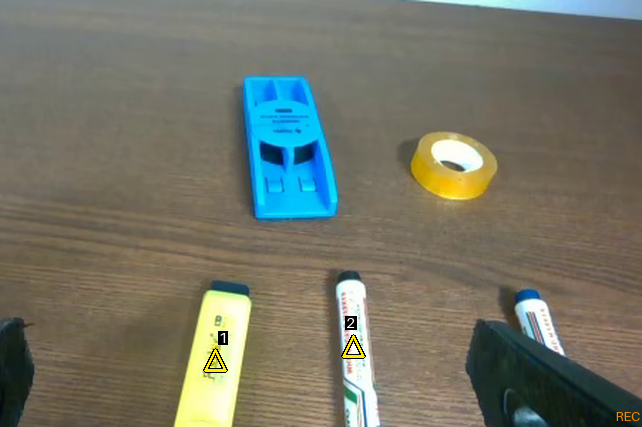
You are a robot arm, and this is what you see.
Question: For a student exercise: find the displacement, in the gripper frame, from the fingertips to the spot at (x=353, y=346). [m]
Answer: right: 0.050, down: 0.104, forward: 0.103

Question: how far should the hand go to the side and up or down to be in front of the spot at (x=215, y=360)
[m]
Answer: left: 0.019, down: 0.103

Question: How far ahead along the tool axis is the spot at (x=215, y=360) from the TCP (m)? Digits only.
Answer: 0.093

